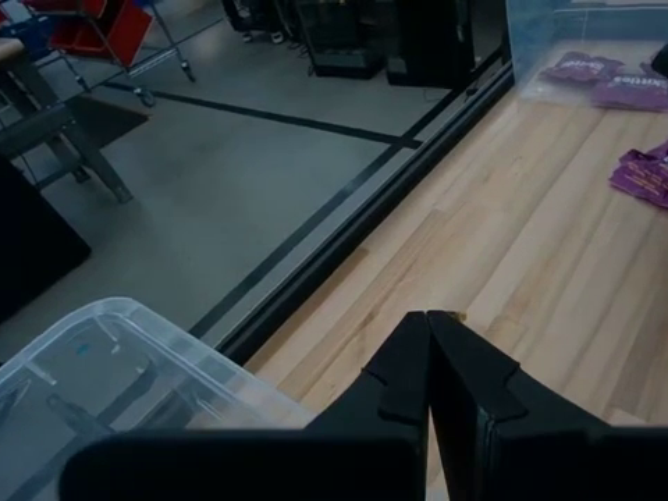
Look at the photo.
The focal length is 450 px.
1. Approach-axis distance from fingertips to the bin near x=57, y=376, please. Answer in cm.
Approx. 9.5cm.
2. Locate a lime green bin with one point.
No lime green bin in view.
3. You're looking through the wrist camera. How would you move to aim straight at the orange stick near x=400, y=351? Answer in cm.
No orange stick visible.
